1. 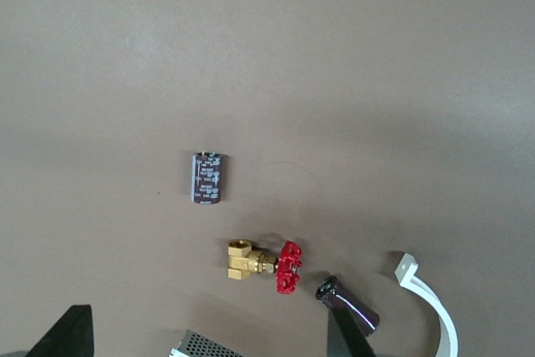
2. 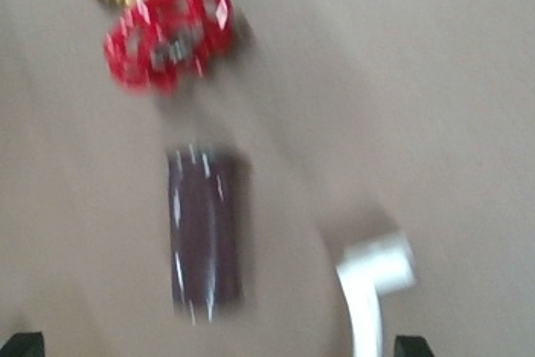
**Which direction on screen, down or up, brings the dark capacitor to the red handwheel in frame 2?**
Up

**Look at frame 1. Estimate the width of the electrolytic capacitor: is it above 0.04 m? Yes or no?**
No

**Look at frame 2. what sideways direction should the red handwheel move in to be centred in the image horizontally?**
Right

